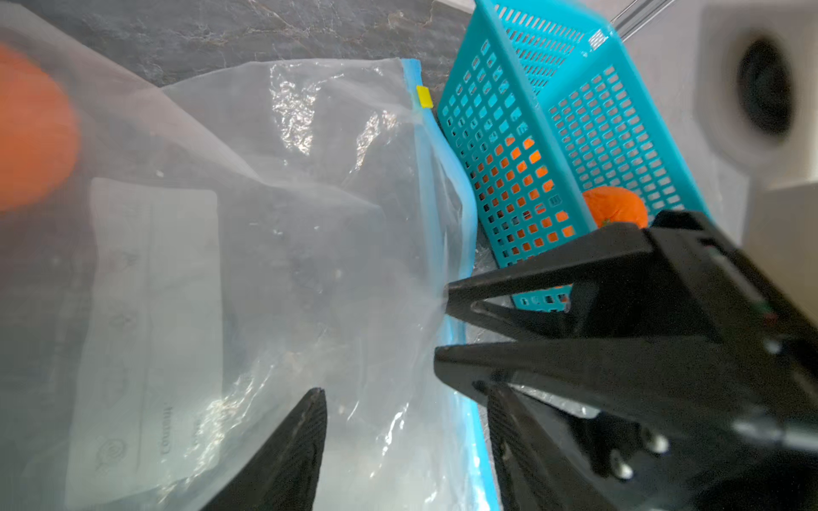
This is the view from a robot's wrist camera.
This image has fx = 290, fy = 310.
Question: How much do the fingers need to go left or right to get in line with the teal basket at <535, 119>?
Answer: Probably 8.1 cm right.

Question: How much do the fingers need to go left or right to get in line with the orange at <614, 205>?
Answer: Probably 20.6 cm right.

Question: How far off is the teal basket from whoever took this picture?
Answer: It's about 18.3 cm away.

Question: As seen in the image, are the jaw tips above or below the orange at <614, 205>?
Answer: The jaw tips appear below the orange at <614, 205> in the image.

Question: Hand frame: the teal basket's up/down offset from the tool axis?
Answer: Roughly 7.2 cm up.

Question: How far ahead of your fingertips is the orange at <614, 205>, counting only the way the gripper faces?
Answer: It's 20.8 cm.

